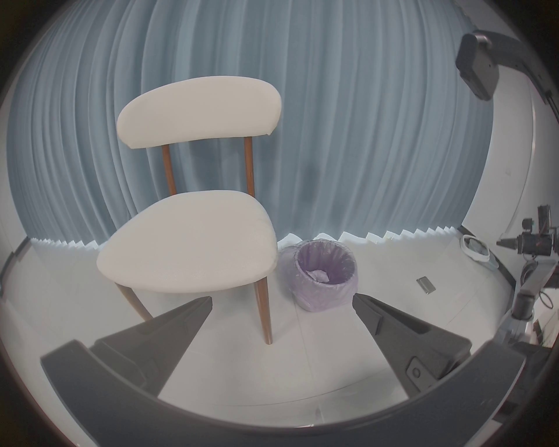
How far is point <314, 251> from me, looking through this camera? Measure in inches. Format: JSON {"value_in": 23.3}
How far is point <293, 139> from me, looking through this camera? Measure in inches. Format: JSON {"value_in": 24.3}
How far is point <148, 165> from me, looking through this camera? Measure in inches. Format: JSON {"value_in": 20.8}
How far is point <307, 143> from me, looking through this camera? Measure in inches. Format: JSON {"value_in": 25.2}
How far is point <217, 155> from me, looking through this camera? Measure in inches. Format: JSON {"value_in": 23.9}
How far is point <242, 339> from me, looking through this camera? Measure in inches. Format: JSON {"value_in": 18.3}
